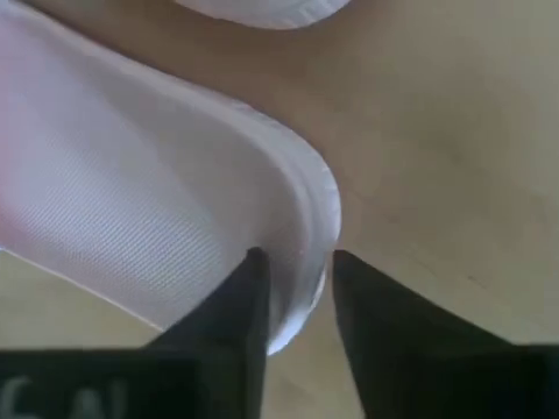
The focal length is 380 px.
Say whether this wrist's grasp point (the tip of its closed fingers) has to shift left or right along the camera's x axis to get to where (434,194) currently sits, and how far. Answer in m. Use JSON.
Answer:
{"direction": "right", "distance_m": 0.035}

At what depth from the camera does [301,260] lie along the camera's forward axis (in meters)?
0.115

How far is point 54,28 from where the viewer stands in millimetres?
137

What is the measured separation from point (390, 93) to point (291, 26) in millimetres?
35

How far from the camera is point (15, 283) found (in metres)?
0.196

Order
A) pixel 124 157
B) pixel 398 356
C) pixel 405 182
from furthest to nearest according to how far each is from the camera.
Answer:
pixel 124 157 → pixel 405 182 → pixel 398 356

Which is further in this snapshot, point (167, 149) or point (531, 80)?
point (167, 149)

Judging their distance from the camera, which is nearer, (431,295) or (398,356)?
(398,356)

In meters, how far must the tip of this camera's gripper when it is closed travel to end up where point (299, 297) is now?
0.011

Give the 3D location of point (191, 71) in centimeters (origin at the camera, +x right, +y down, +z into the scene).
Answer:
(-3.0, -4.8, 13.0)

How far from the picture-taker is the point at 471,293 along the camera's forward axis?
106 millimetres

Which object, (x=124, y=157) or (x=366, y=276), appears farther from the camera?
(x=124, y=157)

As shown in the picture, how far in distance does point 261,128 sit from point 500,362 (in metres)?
0.092

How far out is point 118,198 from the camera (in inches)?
5.40

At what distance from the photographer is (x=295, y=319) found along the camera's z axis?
0.118 meters

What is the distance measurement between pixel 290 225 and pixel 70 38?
0.349 feet

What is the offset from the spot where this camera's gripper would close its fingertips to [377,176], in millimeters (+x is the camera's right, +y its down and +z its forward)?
(21, -28, 1)

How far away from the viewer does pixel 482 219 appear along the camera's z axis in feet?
0.334

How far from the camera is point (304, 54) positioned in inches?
4.48

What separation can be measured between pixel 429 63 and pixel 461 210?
0.040 m

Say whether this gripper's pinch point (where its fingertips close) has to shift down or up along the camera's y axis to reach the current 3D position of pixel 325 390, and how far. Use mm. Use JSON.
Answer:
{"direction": "down", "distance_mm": 42}

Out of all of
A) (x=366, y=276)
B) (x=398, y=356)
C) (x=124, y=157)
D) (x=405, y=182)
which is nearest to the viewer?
(x=398, y=356)

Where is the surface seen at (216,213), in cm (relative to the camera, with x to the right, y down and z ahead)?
(-2.1, 0.1, 12.5)

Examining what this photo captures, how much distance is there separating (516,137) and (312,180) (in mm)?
54

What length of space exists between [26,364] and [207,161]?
0.311 ft

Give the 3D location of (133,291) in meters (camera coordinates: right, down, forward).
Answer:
(-0.055, 0.031, 0.141)

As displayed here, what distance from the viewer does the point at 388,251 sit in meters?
0.112
